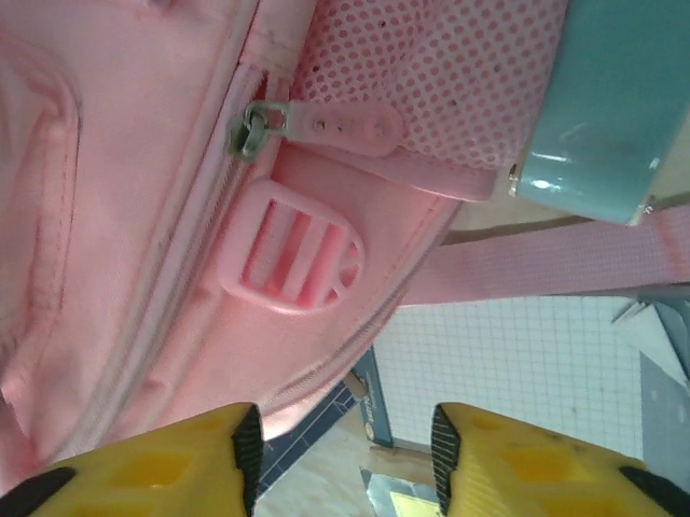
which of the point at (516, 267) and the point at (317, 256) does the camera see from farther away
The point at (516, 267) sits farther back.
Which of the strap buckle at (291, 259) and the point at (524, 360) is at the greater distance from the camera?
The point at (524, 360), by depth.
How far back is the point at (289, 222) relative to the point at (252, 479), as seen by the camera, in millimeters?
31 mm behind.
